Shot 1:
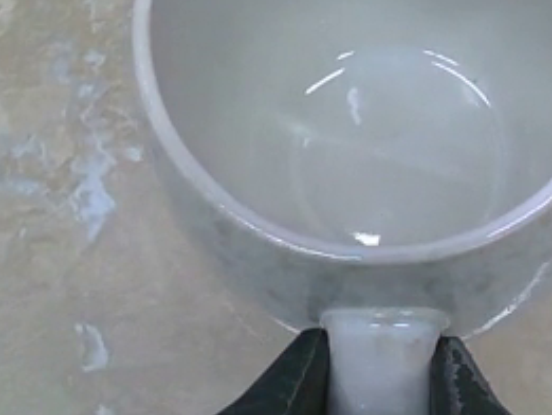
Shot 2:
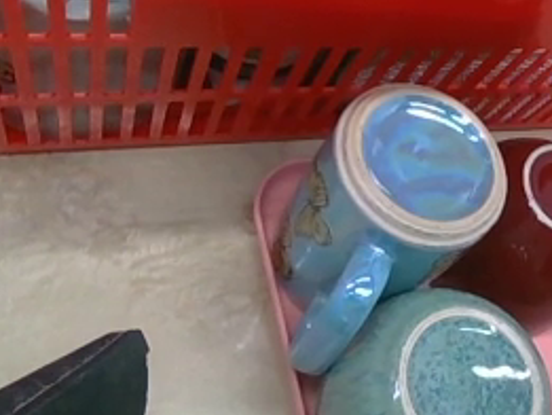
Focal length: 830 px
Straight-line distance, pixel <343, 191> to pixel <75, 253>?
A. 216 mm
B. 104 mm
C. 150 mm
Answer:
C.
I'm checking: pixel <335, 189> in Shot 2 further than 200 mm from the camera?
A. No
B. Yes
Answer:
B.
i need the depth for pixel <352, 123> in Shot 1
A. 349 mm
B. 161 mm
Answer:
B.
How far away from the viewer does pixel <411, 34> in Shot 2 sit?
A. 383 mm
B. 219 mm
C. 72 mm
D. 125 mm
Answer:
A.
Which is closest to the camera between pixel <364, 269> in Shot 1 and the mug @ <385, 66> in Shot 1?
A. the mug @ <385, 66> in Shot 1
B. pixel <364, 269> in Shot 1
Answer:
B.
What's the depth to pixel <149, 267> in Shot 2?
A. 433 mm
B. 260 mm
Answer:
A.
